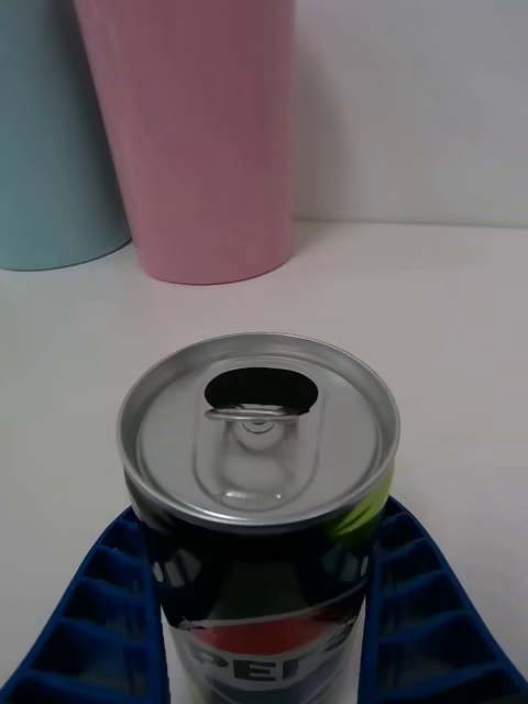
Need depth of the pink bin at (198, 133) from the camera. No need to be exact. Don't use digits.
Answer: two hundred ninety-nine millimetres
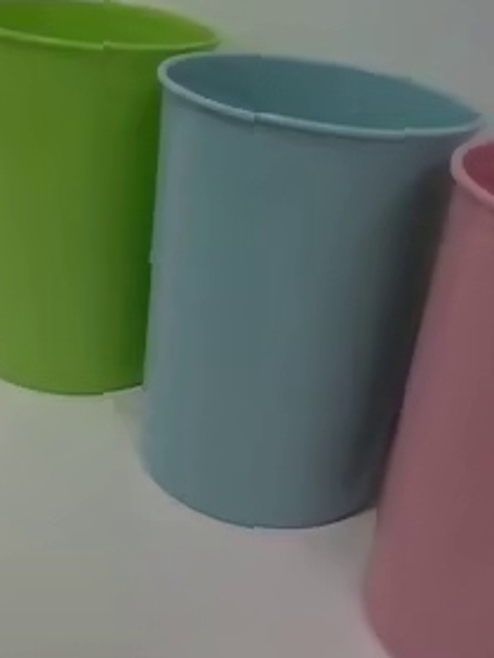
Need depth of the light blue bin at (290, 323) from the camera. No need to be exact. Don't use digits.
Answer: four hundred fifty-one millimetres
